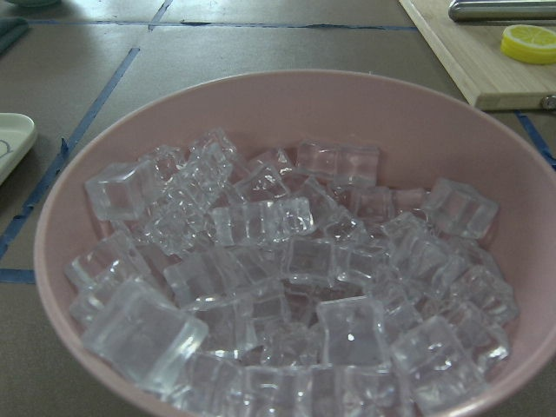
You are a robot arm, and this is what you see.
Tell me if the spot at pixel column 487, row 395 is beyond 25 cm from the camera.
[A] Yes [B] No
B
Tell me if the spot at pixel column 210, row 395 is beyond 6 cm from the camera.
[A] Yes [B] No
A
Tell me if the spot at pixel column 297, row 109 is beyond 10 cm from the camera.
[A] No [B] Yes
B
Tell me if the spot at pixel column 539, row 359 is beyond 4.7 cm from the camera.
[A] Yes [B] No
A
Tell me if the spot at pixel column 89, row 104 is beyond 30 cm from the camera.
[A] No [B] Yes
B
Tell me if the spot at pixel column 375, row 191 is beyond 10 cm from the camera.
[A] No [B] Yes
B
